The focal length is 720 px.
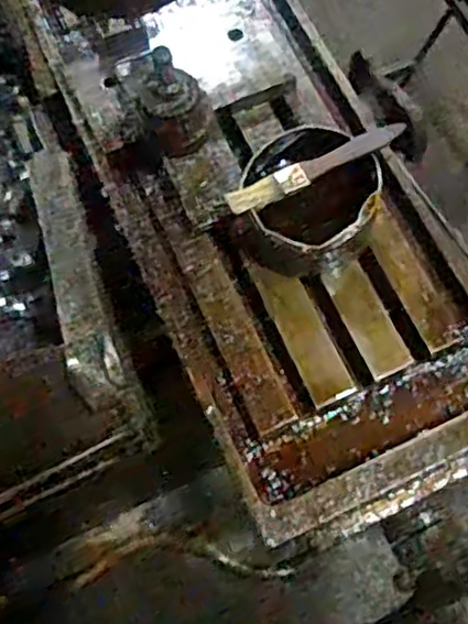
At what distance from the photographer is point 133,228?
603mm

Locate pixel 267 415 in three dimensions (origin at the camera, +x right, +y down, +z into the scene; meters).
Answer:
(0.026, 0.080, 0.561)

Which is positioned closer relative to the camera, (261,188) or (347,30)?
(261,188)

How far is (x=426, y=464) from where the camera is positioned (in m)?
0.53

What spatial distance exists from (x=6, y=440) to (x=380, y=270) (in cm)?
32.8

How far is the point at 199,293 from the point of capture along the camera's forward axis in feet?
1.92

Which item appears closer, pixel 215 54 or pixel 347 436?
pixel 347 436

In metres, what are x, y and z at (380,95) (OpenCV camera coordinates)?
(0.178, -0.263, 0.858)

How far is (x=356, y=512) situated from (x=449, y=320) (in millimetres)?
171

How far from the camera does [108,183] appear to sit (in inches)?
24.10

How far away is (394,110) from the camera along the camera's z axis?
2.810 feet

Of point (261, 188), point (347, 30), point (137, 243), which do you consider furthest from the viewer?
point (347, 30)

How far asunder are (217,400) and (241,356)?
0.04 metres

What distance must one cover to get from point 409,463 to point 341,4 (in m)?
1.88

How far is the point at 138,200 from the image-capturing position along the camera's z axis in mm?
611

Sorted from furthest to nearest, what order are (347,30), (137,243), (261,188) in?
(347,30)
(137,243)
(261,188)

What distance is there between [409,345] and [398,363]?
0.063 ft

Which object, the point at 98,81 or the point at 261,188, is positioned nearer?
the point at 261,188

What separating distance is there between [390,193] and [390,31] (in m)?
1.70

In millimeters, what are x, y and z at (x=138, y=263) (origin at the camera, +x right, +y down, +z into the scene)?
(-77, -40, 595)

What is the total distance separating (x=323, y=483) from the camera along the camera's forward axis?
1.736 ft

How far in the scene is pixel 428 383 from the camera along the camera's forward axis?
1.857 feet

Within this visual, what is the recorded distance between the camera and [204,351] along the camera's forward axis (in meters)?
0.58
